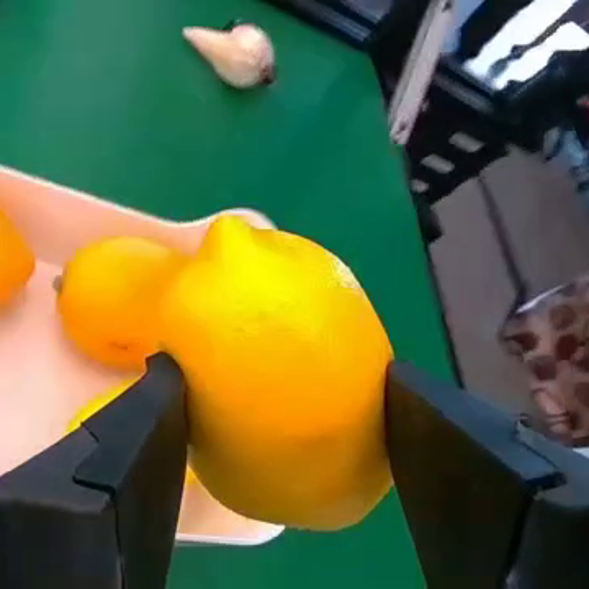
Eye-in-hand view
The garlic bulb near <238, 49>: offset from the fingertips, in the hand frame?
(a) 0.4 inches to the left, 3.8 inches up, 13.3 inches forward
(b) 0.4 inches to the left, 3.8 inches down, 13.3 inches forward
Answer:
(a) 0.4 inches to the left, 3.8 inches up, 13.3 inches forward
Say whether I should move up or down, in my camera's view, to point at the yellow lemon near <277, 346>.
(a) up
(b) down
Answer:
(a) up
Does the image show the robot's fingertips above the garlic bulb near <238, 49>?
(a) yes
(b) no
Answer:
(b) no
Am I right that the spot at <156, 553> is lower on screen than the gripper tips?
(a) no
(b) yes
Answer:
(b) yes
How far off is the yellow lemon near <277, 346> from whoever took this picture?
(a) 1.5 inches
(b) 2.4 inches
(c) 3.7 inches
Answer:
(c) 3.7 inches
